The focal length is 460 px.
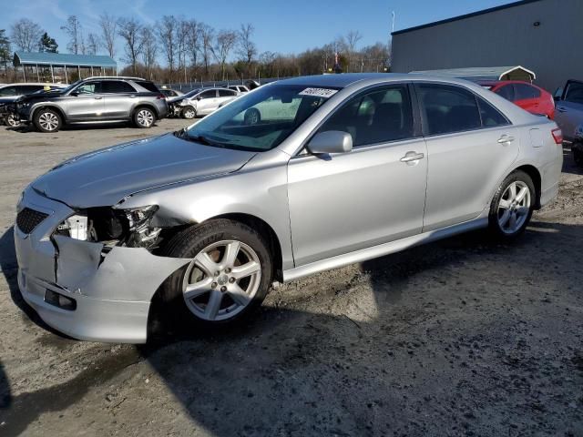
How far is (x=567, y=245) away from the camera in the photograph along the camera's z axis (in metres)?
4.44

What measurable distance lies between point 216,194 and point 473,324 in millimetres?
1894

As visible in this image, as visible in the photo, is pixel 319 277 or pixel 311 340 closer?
pixel 311 340

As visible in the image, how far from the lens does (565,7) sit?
69.3ft

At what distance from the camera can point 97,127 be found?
17.1 meters

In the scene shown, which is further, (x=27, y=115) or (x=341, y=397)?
(x=27, y=115)

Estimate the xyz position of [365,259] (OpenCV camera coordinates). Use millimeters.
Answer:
(562, 314, 3465)

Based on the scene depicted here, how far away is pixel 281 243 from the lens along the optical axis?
9.98 feet

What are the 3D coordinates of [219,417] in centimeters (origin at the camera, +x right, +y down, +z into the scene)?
(-35, 97, 223)

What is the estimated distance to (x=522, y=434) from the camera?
211 centimetres

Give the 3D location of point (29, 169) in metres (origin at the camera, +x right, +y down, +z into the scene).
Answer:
(-4.77, -0.89, 8.34)

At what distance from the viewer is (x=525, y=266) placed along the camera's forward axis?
398 centimetres

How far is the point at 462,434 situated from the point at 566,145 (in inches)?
457

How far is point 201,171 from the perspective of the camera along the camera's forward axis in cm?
285

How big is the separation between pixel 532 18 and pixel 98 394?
87.4ft

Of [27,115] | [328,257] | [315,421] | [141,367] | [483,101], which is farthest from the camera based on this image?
[27,115]

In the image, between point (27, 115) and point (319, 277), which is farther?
point (27, 115)

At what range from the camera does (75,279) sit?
2553mm

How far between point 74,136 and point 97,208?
43.1 ft

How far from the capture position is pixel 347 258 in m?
3.37

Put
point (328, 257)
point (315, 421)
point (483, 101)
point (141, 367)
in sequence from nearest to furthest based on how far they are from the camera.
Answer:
point (315, 421), point (141, 367), point (328, 257), point (483, 101)

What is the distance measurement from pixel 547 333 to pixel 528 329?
11 cm

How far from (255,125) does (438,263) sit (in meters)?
2.02
